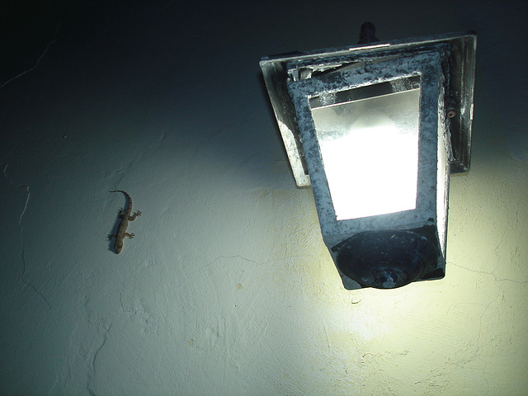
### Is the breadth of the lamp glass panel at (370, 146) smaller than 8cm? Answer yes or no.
No.

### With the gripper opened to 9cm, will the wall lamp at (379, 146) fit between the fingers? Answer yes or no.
No.

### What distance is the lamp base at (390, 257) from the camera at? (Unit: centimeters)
50.6

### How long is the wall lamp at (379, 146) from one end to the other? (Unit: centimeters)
28.9

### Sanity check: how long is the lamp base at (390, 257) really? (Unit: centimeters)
10.7

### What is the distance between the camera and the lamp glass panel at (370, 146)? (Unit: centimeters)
54.7

